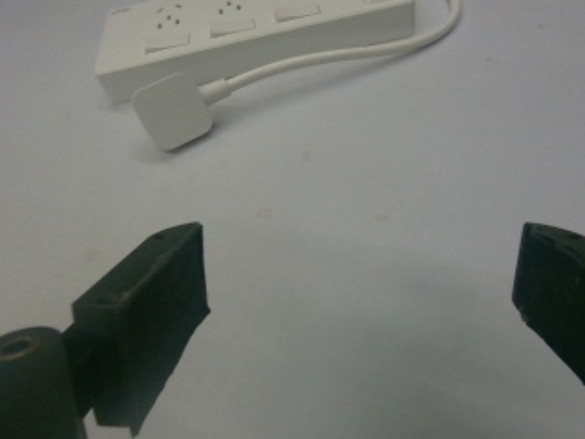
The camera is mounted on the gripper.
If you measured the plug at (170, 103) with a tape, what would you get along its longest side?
0.052 meters
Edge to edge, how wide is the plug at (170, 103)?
0.036 meters
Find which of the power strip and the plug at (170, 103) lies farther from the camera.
the power strip
